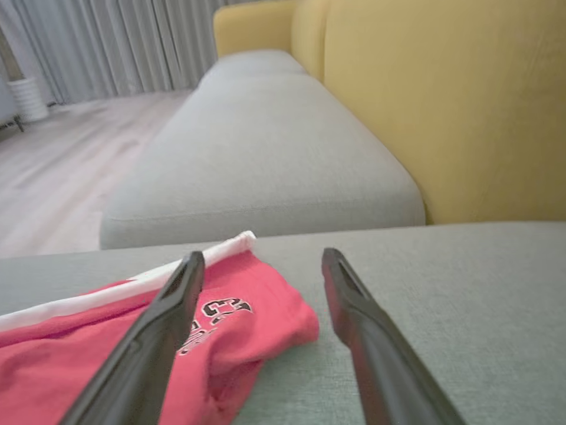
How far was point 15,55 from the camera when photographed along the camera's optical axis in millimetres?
2447

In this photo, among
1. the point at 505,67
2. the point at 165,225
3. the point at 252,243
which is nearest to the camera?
the point at 252,243

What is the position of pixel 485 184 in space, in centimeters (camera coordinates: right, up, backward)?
(27.9, 3.8, -42.6)

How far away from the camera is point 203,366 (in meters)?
0.154

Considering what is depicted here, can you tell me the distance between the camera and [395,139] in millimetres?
632

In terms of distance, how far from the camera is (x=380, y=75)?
71.3cm

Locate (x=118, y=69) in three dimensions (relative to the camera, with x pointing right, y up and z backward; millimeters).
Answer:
(-1786, 1553, -3125)

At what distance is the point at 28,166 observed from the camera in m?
1.624

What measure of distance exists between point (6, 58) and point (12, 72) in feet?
0.377

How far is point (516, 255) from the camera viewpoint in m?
0.285

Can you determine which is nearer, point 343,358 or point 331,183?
point 343,358

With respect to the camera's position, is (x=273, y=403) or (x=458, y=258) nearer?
(x=273, y=403)

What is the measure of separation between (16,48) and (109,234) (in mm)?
3624

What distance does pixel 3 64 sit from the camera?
2.469m

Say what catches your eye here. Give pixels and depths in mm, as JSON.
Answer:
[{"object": "grey cushion", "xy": [499, 306], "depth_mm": 227}]

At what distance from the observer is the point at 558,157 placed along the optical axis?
38.5 centimetres

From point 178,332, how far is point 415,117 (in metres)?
0.581

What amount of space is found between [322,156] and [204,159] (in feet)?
0.713
